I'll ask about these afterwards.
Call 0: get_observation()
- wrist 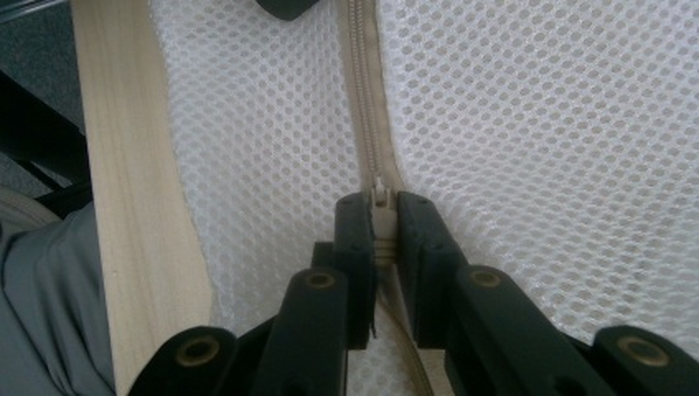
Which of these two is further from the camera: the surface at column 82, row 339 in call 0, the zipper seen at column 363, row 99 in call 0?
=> The surface at column 82, row 339 in call 0
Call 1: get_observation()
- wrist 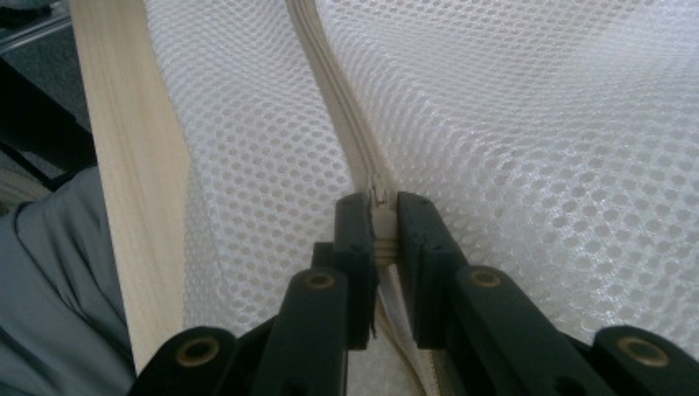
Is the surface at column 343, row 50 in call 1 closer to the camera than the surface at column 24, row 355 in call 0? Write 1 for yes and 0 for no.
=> 1
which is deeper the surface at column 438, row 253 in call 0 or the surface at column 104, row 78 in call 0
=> The surface at column 104, row 78 in call 0
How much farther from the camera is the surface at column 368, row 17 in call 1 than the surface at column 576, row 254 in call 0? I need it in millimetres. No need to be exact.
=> 42 mm
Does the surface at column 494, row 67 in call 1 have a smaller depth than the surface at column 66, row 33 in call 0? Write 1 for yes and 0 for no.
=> 1
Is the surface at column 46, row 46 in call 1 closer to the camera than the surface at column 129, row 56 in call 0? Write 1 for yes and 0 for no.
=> 0
